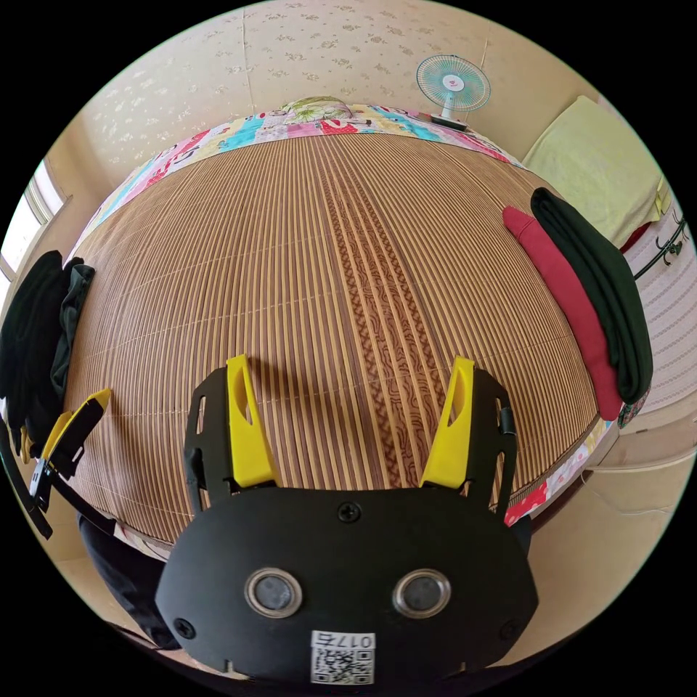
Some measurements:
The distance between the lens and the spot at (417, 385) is 16.8 cm.
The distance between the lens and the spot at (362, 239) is 22.2 cm.
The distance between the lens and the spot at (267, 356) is 17.4 cm.
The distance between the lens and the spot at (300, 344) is 17.9 cm.
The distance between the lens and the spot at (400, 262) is 21.1 cm.
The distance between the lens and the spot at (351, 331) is 18.4 cm.
